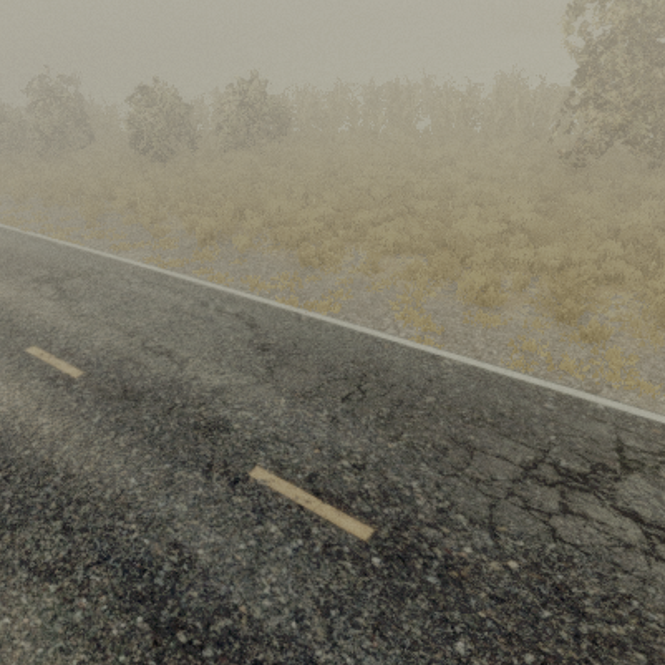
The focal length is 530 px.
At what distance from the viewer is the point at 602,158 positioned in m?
16.3

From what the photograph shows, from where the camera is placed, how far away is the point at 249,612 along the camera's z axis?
16.1ft

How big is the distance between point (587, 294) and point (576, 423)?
11.1 feet

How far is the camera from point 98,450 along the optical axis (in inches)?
280

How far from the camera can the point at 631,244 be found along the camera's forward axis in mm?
11168

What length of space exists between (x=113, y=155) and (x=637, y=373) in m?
21.7

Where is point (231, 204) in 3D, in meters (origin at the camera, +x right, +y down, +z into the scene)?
(-2.85, -3.48, 15.00)

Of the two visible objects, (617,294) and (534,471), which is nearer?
(534,471)

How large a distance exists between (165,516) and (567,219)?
10.6 meters

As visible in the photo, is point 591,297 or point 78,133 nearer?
point 591,297

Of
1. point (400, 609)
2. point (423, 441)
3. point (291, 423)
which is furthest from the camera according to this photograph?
point (291, 423)

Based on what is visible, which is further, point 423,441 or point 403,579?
point 423,441

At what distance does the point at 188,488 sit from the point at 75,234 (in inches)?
478

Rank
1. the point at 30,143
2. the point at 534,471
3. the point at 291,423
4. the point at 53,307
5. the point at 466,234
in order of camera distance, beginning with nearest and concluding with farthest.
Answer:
the point at 534,471
the point at 291,423
the point at 53,307
the point at 466,234
the point at 30,143

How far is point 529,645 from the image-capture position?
14.6 feet

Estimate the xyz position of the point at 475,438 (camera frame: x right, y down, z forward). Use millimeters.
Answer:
(1798, 1374, 6747)

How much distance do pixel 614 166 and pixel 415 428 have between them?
11.3 metres

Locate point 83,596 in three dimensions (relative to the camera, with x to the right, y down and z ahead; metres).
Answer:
(-2.63, 2.79, 5.24)

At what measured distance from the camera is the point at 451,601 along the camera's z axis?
16.0ft

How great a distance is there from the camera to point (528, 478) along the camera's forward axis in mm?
6107
